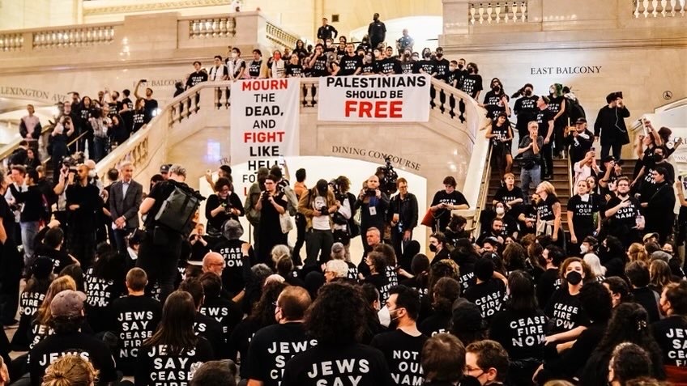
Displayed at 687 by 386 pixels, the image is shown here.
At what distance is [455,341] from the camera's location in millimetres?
4355

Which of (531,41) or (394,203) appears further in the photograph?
(531,41)

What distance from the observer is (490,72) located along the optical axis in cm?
2336

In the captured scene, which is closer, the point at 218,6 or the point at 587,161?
the point at 587,161

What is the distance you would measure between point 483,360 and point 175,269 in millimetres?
5077

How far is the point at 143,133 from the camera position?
20.2 metres

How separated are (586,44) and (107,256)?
703 inches

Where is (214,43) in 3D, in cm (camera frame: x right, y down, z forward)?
(-377, -437, 2545)

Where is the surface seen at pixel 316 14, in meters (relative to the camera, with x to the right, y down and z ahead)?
(-1.00, -6.54, 32.03)

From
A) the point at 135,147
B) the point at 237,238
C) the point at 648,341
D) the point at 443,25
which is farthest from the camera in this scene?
the point at 443,25

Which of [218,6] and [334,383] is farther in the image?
[218,6]

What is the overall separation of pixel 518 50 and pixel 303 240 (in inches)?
476

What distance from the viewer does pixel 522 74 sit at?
23.2 meters

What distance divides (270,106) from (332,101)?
4.64 ft

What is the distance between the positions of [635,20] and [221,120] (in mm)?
11053

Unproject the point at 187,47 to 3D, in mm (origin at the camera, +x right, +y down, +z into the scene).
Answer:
(-4595, -4296, 25703)

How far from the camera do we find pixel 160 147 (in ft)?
69.4

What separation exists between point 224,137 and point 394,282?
13.8 meters

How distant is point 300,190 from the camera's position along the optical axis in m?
13.3

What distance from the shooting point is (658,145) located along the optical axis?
13.7m

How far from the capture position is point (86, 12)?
36562 mm

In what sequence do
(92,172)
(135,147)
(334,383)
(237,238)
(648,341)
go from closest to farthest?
(334,383)
(648,341)
(237,238)
(92,172)
(135,147)

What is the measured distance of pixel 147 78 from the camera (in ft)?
85.0
